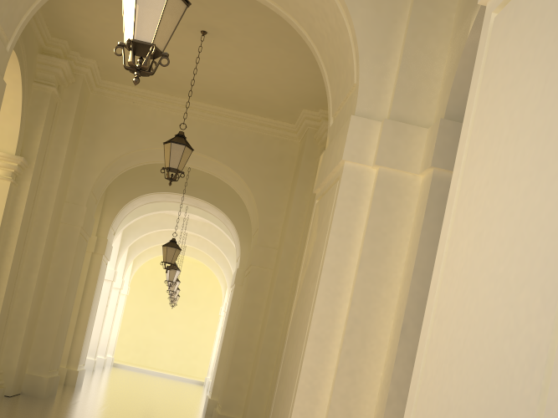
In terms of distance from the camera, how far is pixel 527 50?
3.18 metres

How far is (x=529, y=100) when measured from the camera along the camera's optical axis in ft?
9.91

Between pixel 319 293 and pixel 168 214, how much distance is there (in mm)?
22613

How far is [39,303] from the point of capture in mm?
14233

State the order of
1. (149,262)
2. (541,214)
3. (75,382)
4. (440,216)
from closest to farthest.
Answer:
(541,214) → (440,216) → (75,382) → (149,262)

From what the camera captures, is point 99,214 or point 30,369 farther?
point 99,214

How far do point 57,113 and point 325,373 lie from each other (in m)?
9.47

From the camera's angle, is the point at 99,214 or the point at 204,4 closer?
the point at 204,4

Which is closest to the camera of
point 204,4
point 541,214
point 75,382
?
point 541,214

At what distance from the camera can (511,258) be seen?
109 inches

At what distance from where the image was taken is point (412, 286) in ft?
20.9

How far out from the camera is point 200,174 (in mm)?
19991

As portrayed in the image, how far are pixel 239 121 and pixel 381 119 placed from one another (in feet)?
28.9

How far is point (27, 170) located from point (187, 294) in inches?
1127

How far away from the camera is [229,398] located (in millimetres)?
14608

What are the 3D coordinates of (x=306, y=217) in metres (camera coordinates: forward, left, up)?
(14.33, -0.53, -0.18)

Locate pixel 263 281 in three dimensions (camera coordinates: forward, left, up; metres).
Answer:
(15.16, 0.33, -1.49)

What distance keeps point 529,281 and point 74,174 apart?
13488mm

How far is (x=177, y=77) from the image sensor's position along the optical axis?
565 inches

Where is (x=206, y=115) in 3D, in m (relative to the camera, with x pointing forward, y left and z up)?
(15.53, 1.52, 1.90)

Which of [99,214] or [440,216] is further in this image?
[99,214]

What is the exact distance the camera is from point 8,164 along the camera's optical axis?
12.7m

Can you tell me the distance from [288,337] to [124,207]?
1279 centimetres
